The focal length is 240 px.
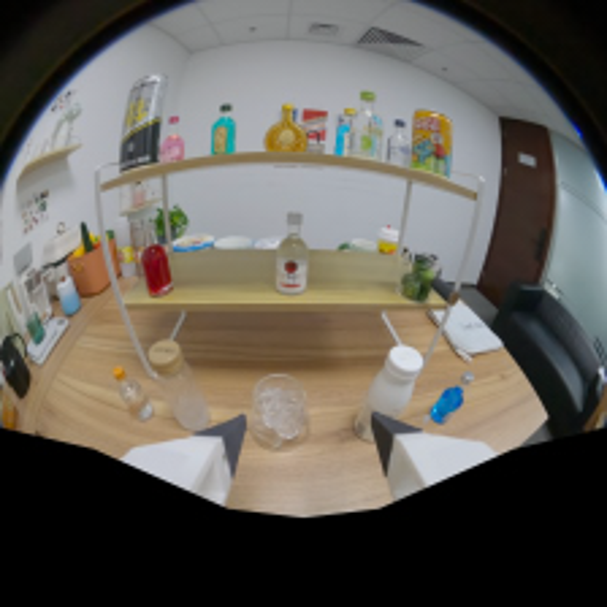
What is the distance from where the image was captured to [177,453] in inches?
2.73

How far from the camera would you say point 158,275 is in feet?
0.867

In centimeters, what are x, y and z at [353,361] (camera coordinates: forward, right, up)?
(42.3, 9.2, -10.5)

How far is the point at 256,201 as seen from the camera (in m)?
1.884

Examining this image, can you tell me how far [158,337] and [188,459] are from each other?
1.496 feet

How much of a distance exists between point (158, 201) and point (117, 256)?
2.962 feet

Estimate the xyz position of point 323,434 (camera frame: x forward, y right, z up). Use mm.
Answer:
(296, 28, -182)

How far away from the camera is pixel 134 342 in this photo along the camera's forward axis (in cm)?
29.3

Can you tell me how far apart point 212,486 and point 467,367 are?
1.700 feet

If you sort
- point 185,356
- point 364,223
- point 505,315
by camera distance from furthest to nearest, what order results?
point 364,223 → point 505,315 → point 185,356

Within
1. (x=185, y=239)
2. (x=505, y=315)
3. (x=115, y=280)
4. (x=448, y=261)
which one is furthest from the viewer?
(x=448, y=261)

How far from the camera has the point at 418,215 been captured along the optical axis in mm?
2035

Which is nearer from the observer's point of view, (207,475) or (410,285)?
(207,475)

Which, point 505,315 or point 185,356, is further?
point 505,315

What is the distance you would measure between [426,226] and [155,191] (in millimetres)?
2526

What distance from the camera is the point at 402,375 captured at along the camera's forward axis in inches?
8.48

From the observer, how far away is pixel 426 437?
0.081 meters

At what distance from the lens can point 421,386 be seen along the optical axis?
37.2 centimetres

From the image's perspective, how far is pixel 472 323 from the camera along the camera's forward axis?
1.693 feet

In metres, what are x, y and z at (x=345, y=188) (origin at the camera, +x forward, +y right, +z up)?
(1.874, 0.366, 1.024)

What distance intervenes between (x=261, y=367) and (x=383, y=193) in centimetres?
205.1

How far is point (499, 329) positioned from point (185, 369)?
222.7cm

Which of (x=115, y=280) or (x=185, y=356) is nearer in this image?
(x=115, y=280)
